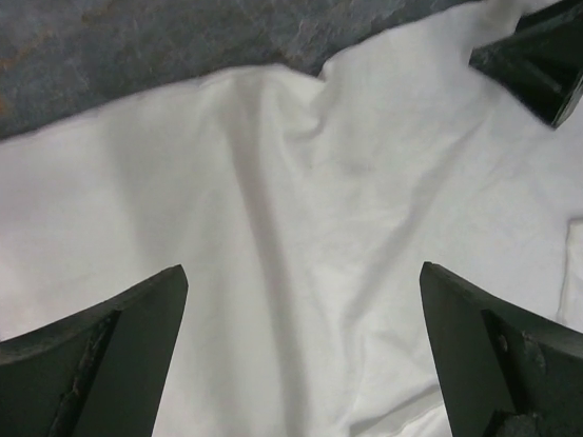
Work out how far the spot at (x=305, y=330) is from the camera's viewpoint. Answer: 294 mm
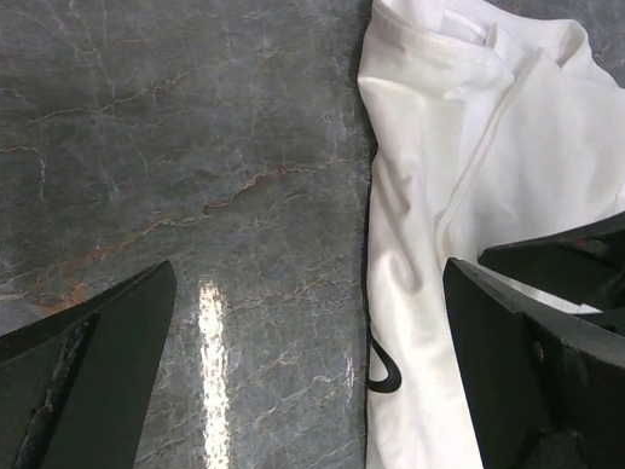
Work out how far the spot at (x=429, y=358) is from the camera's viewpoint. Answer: 290 mm
